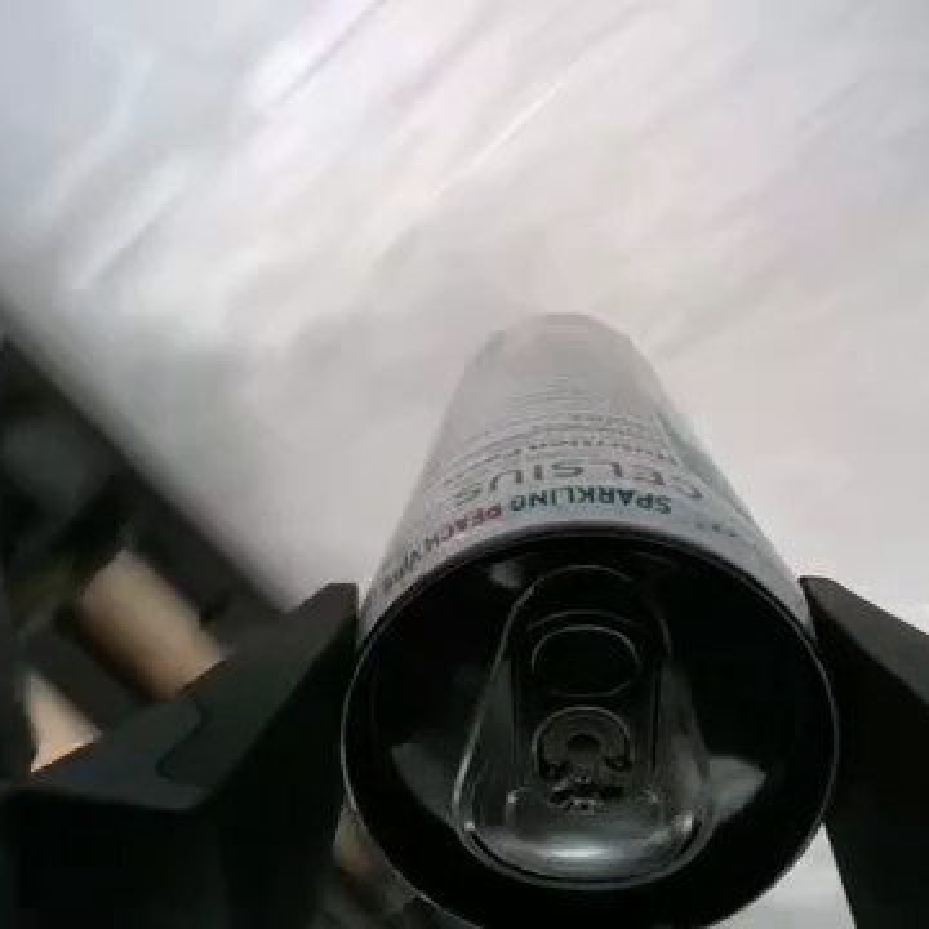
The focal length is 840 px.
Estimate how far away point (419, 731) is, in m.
0.086
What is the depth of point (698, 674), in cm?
8.3
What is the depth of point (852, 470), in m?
0.293
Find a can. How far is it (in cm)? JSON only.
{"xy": [587, 734], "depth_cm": 8.4}
